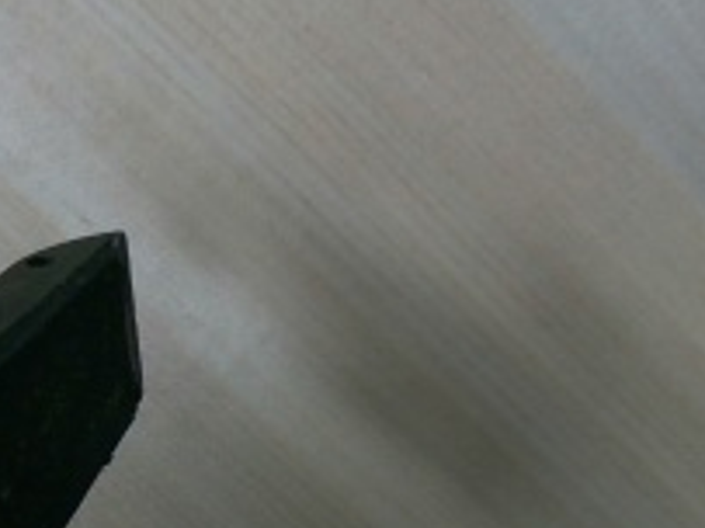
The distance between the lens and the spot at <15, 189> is 13 cm.
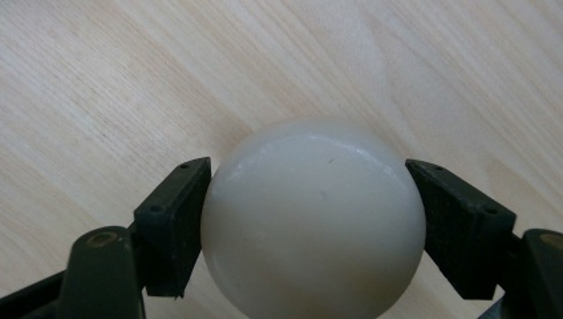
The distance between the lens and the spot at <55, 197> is 13 cm.
